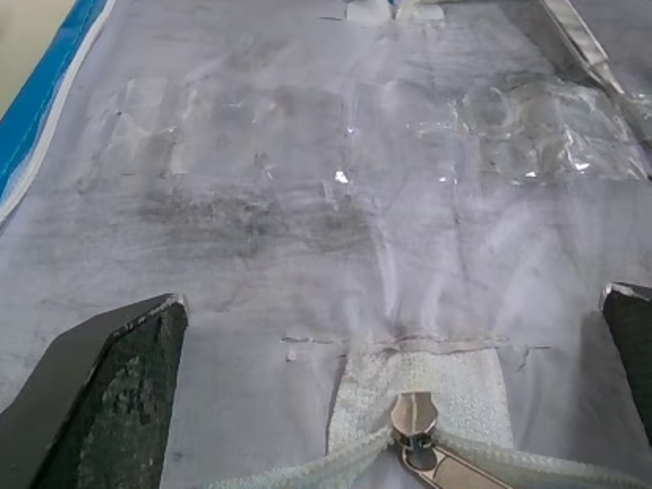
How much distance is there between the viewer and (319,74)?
0.500ft

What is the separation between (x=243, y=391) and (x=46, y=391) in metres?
0.034

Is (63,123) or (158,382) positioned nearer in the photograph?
(158,382)

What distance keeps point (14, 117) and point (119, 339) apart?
3.67 inches

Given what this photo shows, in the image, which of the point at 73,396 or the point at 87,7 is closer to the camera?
the point at 73,396

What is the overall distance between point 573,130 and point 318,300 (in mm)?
72

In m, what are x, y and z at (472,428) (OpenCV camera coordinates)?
(0.021, 0.026, 0.088)

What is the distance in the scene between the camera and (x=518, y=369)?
0.308 ft

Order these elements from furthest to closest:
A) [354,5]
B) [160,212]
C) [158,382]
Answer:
[354,5] → [160,212] → [158,382]

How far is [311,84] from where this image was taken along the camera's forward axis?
0.149m

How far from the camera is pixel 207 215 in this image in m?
0.118

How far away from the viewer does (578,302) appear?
103mm

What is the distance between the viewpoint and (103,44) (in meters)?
0.163

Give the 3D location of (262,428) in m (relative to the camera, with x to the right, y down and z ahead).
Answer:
(-0.009, 0.026, 0.089)

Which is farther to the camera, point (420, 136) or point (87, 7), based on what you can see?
point (87, 7)

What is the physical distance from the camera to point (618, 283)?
0.334 feet

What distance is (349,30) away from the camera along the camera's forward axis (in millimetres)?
170

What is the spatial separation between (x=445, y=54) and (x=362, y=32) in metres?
0.025

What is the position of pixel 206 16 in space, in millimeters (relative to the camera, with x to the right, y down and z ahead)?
(-34, -64, 176)

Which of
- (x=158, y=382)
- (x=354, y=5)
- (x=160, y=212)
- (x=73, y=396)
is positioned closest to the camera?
(x=73, y=396)

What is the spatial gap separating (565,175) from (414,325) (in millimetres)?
49

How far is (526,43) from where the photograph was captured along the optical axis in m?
0.162

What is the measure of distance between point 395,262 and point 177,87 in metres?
0.074
